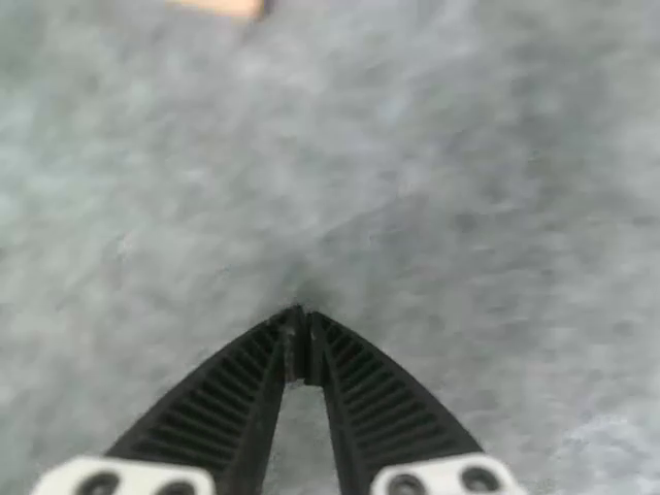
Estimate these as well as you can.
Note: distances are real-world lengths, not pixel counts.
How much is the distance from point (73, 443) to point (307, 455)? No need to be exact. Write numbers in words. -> Six centimetres.
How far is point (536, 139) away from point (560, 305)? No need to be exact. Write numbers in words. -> Five centimetres.
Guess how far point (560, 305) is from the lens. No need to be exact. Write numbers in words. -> Thirteen centimetres.
